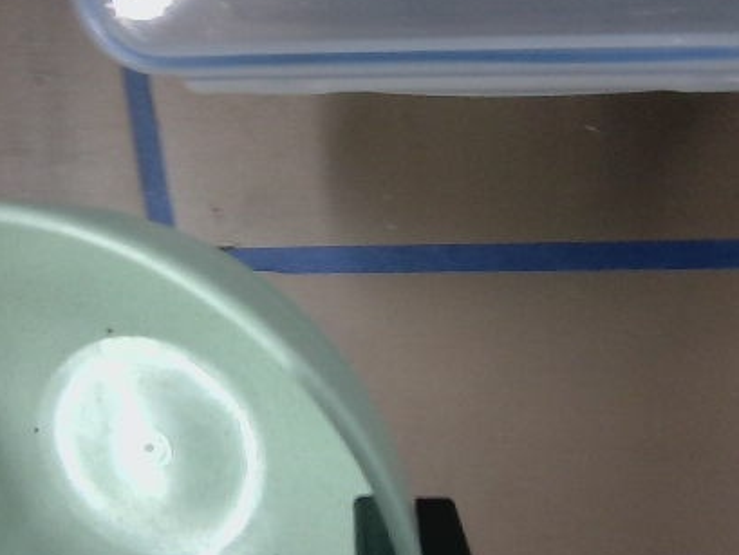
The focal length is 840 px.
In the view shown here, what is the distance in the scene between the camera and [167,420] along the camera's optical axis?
18.4 cm

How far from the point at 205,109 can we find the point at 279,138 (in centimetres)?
2.7

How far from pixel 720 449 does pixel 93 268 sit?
228 mm

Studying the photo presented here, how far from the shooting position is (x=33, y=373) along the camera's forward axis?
18.0 cm

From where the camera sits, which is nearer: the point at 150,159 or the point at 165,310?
the point at 165,310

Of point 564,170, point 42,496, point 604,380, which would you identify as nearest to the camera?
point 42,496

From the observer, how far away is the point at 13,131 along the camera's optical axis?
0.291m

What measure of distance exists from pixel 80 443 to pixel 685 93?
19.9 centimetres

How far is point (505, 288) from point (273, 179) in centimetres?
8.6

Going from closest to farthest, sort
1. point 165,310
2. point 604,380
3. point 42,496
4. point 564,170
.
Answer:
point 165,310, point 42,496, point 564,170, point 604,380

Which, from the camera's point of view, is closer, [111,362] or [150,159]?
[111,362]

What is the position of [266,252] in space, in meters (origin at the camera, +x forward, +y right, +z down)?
(0.293, -0.036, -0.009)

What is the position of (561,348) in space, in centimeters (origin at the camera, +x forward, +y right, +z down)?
(28.9, 6.5, 2.4)

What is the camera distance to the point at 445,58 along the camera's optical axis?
7.52 inches

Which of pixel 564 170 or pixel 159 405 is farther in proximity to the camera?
pixel 564 170

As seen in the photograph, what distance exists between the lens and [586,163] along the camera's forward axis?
0.881 feet

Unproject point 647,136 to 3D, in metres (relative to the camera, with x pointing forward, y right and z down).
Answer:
(0.264, 0.087, -0.044)

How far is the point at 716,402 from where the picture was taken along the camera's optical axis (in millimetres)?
289

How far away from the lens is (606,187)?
0.270m

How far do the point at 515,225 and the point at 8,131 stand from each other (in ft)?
0.588

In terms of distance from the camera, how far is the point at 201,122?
0.922 ft

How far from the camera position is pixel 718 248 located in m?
0.272

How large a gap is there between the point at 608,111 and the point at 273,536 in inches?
6.48
